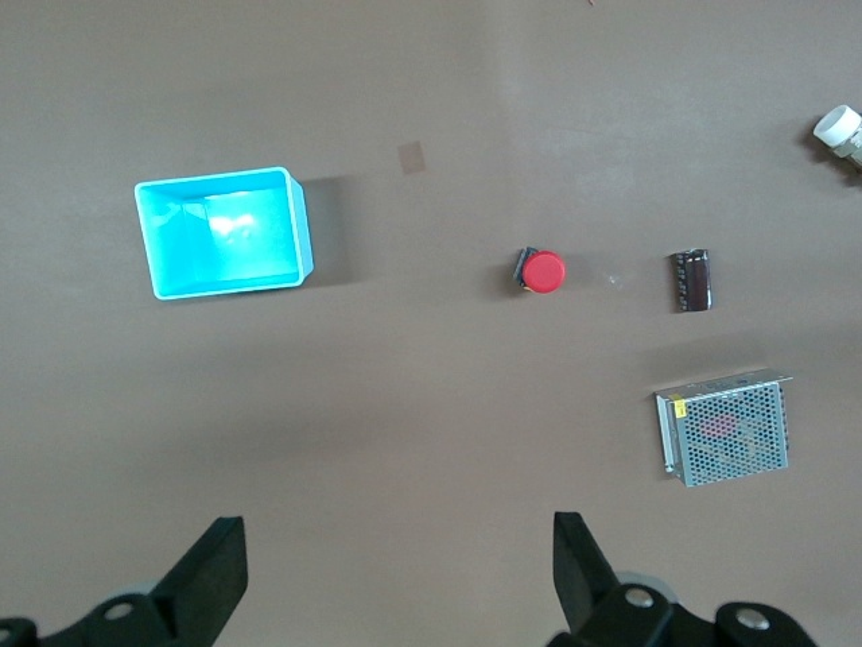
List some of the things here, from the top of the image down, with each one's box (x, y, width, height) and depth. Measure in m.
blue plastic bin: [135, 167, 179, 132], 0.550 m
black capacitor: [669, 249, 43, 62], 0.533 m
red push button: [521, 251, 45, 43], 0.480 m
metal power supply: [655, 369, 137, 118], 0.550 m

